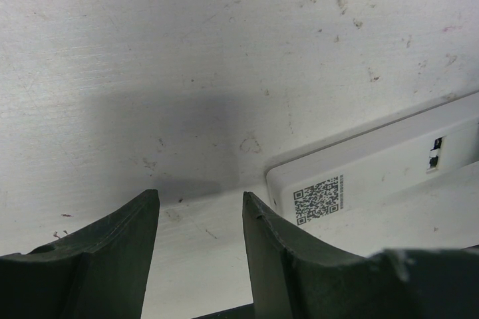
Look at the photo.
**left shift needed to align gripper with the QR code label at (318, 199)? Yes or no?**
no

